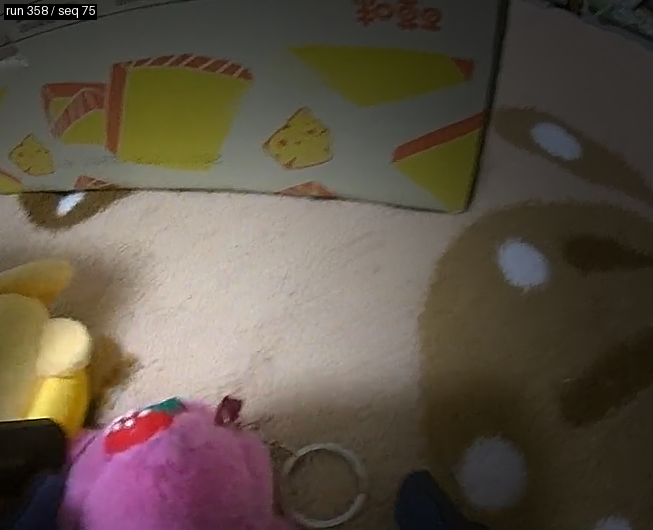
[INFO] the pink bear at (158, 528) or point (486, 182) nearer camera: The pink bear at (158, 528).
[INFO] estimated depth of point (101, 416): 0.13 m.
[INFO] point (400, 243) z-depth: 0.17 m.
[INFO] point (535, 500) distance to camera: 0.11 m.
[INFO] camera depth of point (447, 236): 0.17 m.
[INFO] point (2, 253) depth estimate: 0.18 m.
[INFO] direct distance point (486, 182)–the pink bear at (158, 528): 0.17 m.
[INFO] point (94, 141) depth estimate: 0.17 m.
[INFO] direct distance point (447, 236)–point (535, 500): 0.10 m.
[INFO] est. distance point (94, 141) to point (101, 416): 0.11 m.
